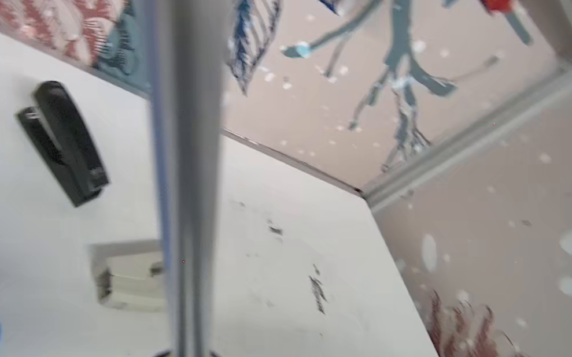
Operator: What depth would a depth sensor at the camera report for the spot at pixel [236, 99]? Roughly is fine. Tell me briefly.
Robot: Estimated at 607 mm.
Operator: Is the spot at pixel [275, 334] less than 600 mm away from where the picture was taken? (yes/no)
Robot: yes
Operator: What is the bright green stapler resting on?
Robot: The stapler is black, not bright green, and it rests on a white surface.
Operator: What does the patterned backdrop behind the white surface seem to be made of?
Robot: It seems to be made of printed fabric or paper, though the blur makes it hard to be sure.
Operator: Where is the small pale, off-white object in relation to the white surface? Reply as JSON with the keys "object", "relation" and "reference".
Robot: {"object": "small off-white object", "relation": "on", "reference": "white surface"}
